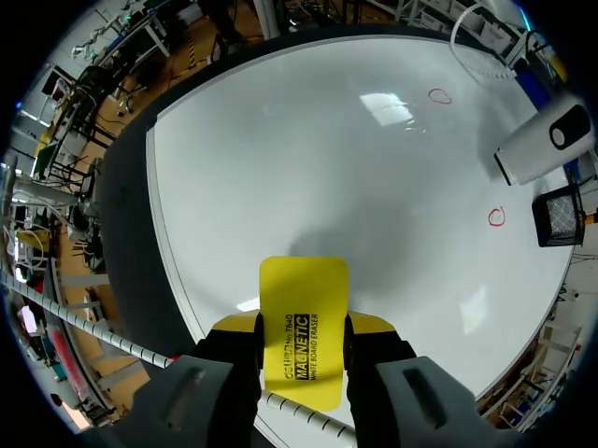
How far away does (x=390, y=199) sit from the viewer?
0.157 m

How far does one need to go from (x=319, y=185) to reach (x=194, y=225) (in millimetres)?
122

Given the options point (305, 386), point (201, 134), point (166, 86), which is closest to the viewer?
point (305, 386)

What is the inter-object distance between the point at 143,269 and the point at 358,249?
23.6 centimetres

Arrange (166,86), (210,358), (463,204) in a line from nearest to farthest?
(210,358)
(463,204)
(166,86)

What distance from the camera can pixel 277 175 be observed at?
0.548 feet

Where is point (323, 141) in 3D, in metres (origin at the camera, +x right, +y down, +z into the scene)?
(0.018, -0.080, 0.167)

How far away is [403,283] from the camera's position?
148mm

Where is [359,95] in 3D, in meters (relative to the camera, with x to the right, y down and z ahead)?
(0.060, -0.143, 0.171)

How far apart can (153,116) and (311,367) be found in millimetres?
357

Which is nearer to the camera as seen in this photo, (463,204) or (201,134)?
(463,204)

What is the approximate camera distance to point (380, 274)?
151mm

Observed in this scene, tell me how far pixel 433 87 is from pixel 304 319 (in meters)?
0.297

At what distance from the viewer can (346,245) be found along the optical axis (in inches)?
6.15

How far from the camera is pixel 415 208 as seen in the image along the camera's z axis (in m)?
0.154

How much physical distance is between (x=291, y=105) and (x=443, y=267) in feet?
0.714

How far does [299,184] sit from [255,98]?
0.392ft

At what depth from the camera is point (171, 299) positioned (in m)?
0.164

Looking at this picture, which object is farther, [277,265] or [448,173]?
[448,173]

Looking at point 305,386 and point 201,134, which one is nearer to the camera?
point 305,386

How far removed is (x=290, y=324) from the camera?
0.302 feet

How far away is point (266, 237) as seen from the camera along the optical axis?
16.2 cm

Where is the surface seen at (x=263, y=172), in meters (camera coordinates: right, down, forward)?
(-0.036, -0.050, 0.169)
